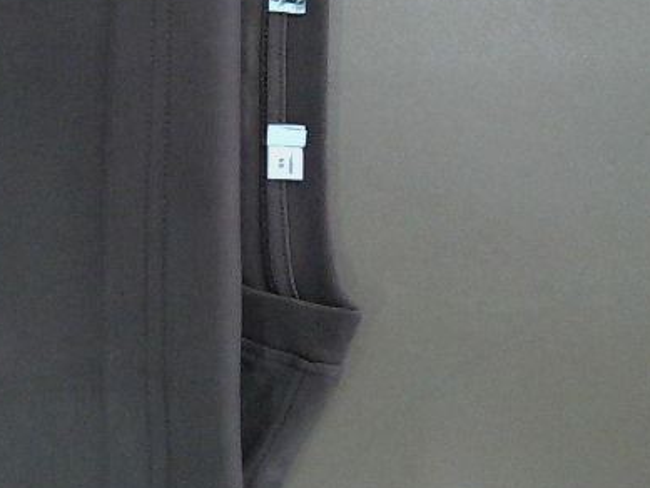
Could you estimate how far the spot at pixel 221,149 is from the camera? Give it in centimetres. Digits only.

25.8

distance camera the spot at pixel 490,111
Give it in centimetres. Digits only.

26.5

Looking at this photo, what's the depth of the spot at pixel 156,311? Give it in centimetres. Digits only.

25.6

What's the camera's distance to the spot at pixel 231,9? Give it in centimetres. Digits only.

26.3

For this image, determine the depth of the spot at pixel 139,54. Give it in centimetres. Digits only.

26.2

